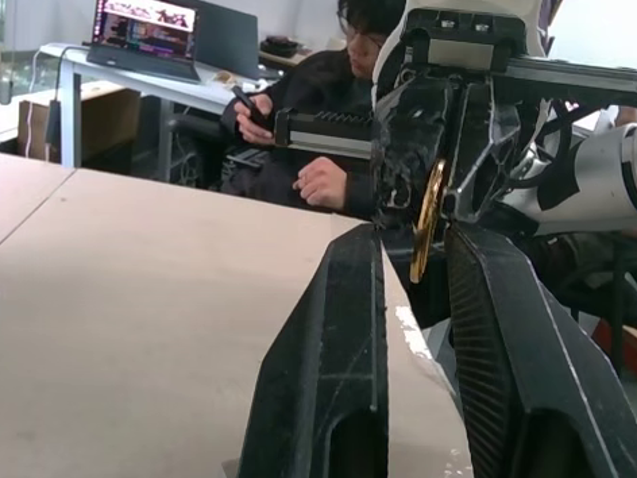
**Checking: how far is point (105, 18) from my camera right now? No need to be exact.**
54 inches

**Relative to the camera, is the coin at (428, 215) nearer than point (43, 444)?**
Yes

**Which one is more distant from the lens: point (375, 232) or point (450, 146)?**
Point (450, 146)

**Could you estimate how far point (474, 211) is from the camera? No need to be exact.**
5 inches

